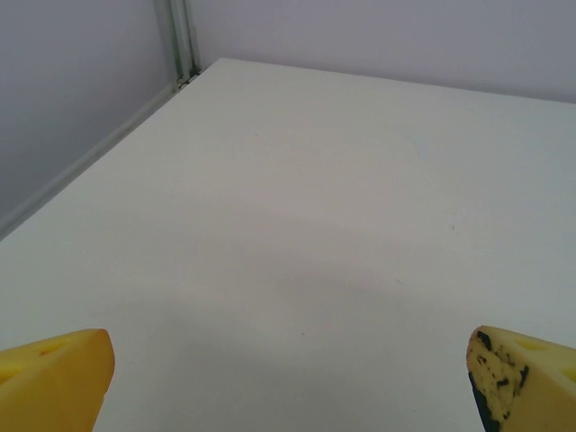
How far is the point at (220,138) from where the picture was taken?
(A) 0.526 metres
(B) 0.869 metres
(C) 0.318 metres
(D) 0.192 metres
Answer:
(C)
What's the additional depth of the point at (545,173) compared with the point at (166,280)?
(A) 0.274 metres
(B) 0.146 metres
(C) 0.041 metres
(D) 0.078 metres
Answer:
(D)
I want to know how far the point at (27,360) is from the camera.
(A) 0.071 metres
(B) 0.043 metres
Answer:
(A)
